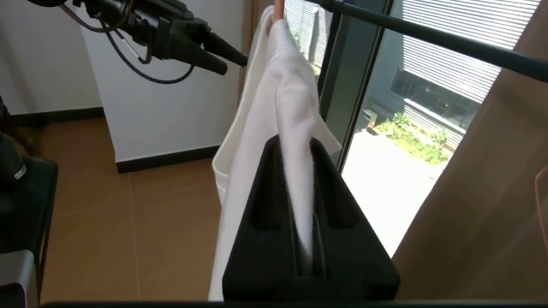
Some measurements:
range to the surface at (x=532, y=31) ... 37.3 centimeters
range to the surface at (x=472, y=259) ... 47.7 centimeters
range to the surface at (x=447, y=286) ... 52.1 centimeters
